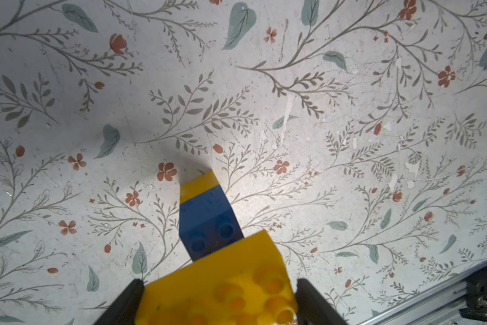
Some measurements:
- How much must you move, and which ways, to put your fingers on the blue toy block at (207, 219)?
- left 0.5 cm, up 1.6 cm, forward 2.8 cm
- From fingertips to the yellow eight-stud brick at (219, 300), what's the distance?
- 1.4 cm
